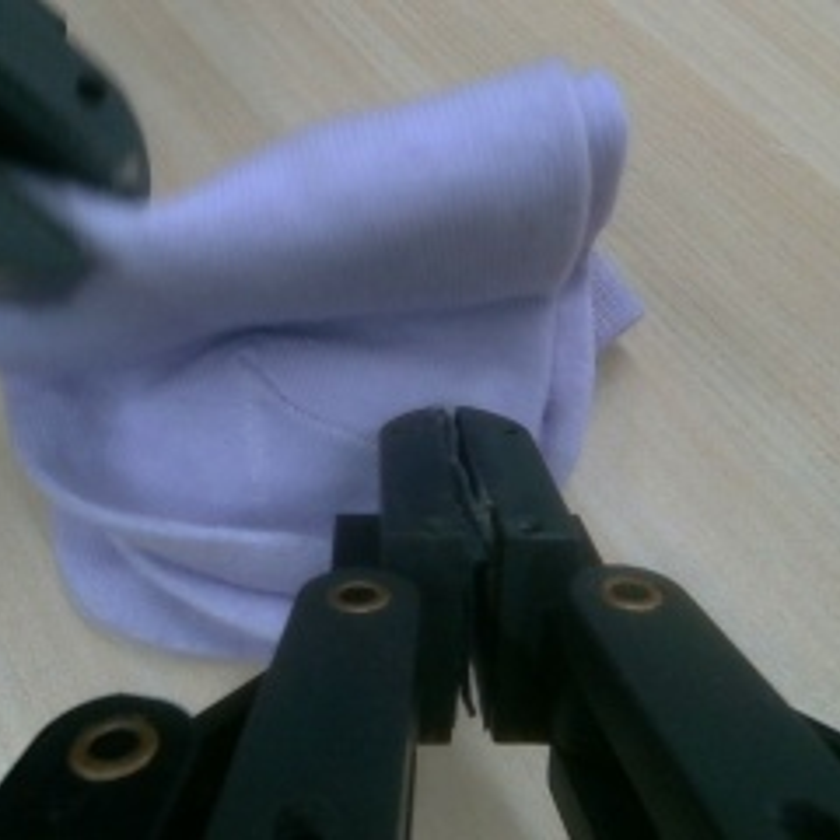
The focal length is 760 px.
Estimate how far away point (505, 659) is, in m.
0.071
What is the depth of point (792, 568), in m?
0.118
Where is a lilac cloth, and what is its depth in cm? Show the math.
Pixel: (173, 425)
Opposite edges: (21, 456), (635, 300)
Apparent size = sqrt((635 - 21)^2 + (456 - 300)^2) = 634 px
Actual size ≈ 10.6 cm
Depth = focal length * actual size / apparent size = 760 * 10.6 / 634 = 12.7 cm
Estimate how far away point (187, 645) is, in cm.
10.2
